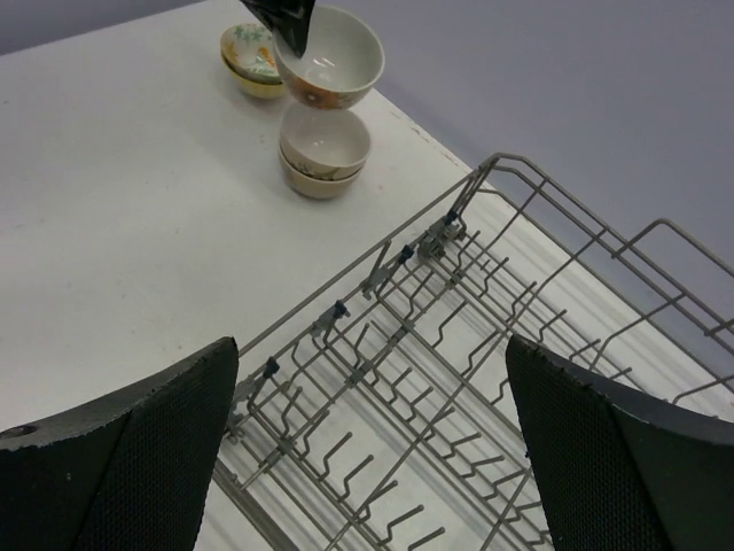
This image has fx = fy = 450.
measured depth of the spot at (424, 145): 72.4 centimetres
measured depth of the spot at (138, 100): 61.7 centimetres
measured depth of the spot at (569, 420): 10.3 centimetres
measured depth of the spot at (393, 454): 45.7 centimetres
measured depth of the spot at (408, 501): 43.7 centimetres
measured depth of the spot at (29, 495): 6.1 centimetres
